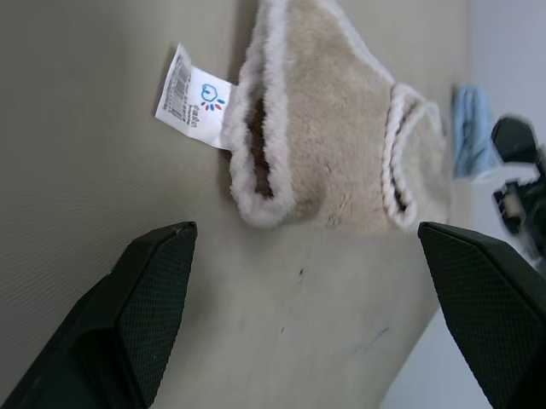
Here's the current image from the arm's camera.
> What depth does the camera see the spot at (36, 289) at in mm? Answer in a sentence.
The spot at (36, 289) sits 78mm from the camera.
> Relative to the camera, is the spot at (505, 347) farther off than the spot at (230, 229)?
No
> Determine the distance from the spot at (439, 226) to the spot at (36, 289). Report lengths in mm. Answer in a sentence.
In the real scene, the spot at (439, 226) and the spot at (36, 289) are separated by 106mm, point to point.
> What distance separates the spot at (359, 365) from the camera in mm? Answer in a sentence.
In camera coordinates, the spot at (359, 365) has a depth of 243mm.
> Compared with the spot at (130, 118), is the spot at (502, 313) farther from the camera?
No
